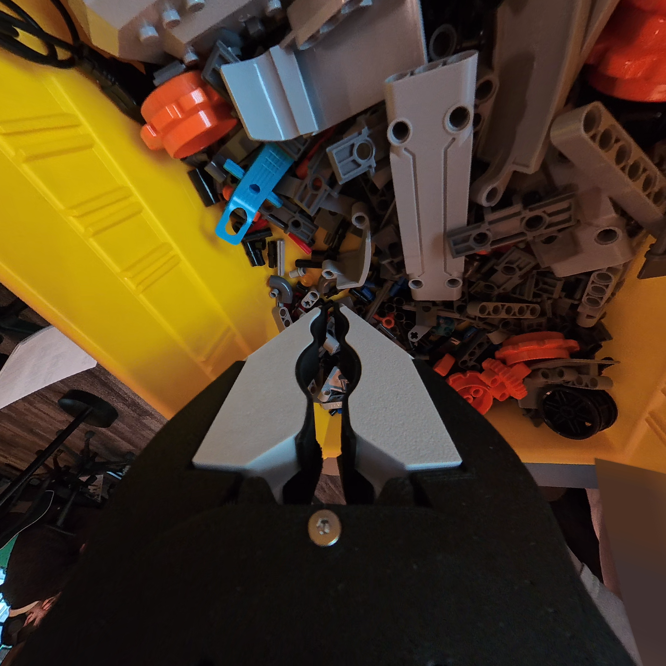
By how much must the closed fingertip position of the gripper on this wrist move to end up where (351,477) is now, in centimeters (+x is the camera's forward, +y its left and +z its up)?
(11.2, -1.8, -15.1)

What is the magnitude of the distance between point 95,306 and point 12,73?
2.70 inches

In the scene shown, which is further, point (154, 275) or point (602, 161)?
point (154, 275)

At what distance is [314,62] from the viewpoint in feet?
0.288

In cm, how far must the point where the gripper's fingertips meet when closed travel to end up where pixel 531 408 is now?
14.7

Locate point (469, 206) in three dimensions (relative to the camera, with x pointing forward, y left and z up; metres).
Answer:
(0.107, -0.053, 0.049)

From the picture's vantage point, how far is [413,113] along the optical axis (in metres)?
0.079

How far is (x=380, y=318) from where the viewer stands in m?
0.179

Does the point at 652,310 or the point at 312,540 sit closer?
the point at 312,540

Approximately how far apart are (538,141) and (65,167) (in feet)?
0.476

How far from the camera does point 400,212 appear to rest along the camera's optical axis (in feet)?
0.342

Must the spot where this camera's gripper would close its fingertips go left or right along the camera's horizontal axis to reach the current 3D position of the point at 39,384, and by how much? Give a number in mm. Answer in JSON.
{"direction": "left", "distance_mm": 970}

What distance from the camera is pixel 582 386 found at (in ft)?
0.503

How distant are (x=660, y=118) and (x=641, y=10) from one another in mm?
29

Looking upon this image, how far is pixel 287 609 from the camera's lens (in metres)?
0.041

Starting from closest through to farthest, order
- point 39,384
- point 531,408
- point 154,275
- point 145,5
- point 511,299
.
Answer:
point 145,5, point 154,275, point 511,299, point 531,408, point 39,384

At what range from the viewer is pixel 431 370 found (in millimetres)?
91

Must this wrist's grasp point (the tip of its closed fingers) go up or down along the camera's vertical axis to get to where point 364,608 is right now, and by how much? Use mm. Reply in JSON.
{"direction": "down", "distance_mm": 55}

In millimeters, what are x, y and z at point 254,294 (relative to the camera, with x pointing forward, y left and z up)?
(168, 47, 23)

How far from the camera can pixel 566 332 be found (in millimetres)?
157

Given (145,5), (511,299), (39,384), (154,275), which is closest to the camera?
(145,5)

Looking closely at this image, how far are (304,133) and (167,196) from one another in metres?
0.068

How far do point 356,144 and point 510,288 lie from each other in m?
0.093

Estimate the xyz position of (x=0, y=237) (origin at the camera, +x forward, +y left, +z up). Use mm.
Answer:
(77, 92, 26)

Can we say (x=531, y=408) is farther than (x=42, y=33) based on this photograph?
Yes

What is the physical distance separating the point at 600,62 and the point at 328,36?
73mm

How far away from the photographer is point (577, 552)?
0.467m
